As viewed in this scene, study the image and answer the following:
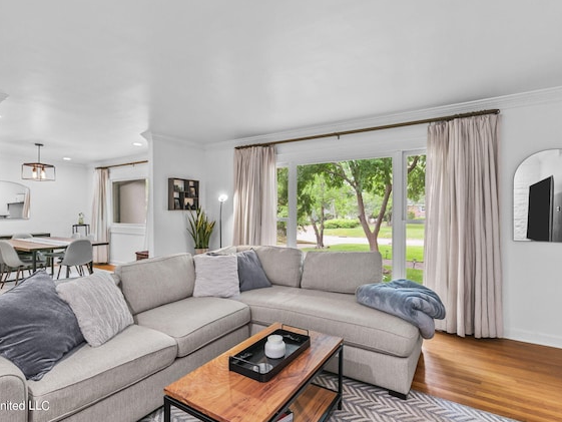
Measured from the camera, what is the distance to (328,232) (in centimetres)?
457

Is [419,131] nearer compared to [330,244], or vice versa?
[419,131]

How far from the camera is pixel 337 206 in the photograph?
445 centimetres

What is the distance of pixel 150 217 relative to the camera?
4.87m

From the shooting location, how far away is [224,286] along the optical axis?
3.08m

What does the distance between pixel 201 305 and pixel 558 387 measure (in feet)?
9.44

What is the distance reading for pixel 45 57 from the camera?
94.3 inches

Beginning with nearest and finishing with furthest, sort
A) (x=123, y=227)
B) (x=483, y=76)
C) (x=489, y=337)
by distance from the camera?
1. (x=483, y=76)
2. (x=489, y=337)
3. (x=123, y=227)

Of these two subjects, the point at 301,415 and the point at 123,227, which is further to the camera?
the point at 123,227

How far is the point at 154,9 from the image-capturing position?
1815mm

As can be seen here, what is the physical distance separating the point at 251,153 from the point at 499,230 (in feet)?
11.1

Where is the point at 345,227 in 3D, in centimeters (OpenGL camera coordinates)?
(91, -23, -441)

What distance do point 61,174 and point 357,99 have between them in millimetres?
7273

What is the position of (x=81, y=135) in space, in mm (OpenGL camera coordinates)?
(-3121, 1177, -4903)

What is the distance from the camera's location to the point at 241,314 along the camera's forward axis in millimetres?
2767

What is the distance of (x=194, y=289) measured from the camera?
10.1ft

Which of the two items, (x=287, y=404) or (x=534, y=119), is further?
(x=534, y=119)

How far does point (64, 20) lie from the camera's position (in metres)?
1.92

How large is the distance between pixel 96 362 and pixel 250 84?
96.4 inches

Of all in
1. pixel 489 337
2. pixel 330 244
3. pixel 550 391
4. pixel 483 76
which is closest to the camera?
pixel 550 391

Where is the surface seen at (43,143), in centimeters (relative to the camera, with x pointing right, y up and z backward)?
(-412, 117, -544)

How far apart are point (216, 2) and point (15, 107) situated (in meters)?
3.22

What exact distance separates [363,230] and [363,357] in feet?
6.94
